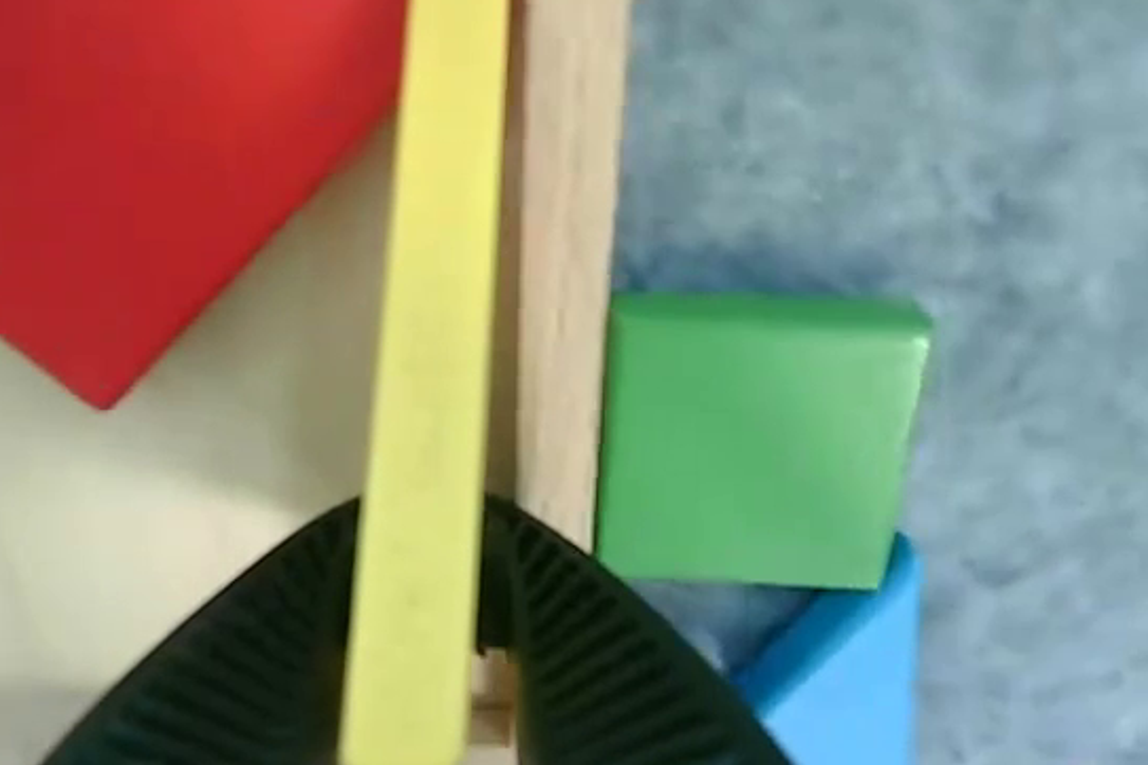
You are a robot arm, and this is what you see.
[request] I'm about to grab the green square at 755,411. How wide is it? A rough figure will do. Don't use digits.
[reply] three centimetres
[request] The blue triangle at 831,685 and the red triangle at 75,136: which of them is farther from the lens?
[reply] the blue triangle
